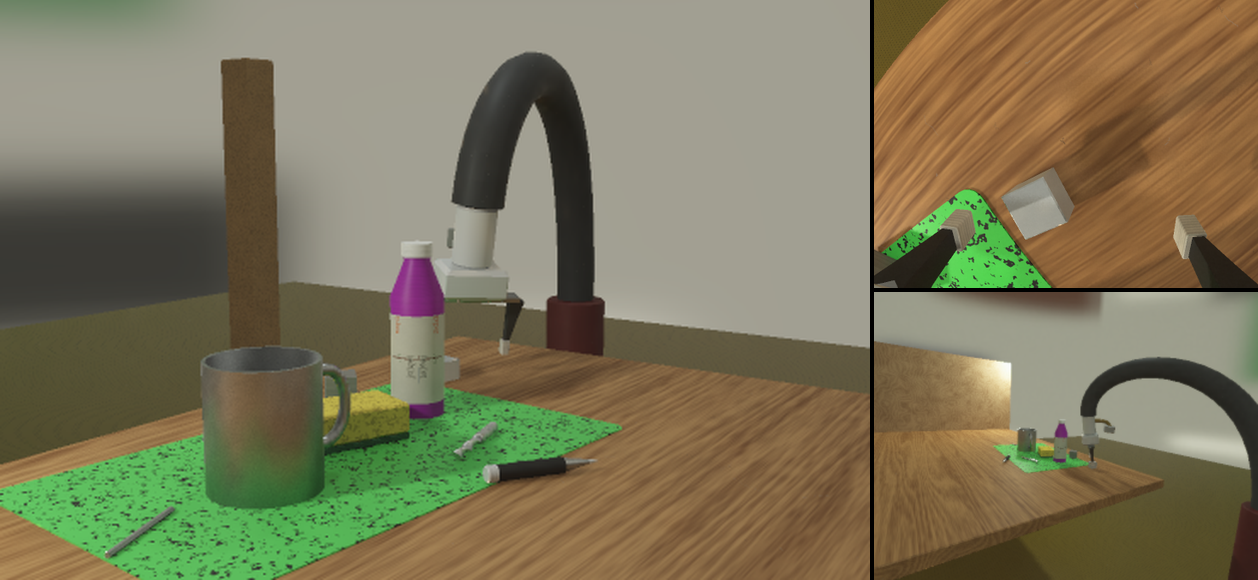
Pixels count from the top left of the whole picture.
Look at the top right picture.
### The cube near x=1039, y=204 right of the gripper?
No

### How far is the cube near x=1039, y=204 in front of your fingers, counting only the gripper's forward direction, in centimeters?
Approx. 0.9 cm.

